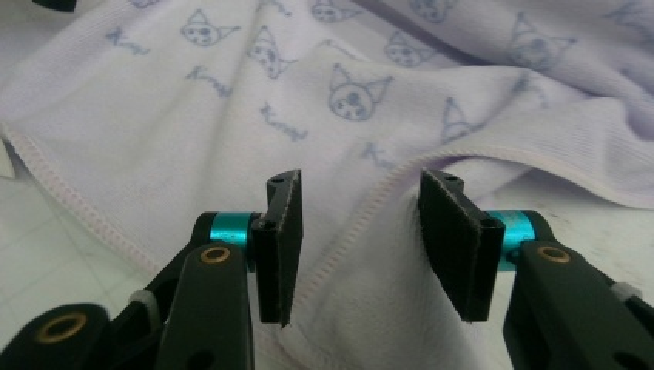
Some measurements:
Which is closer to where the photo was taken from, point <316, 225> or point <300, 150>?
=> Point <316, 225>.
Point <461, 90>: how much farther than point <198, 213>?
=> 0.041 m.
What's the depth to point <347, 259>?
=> 0.097 m.
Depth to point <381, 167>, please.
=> 0.127 m.
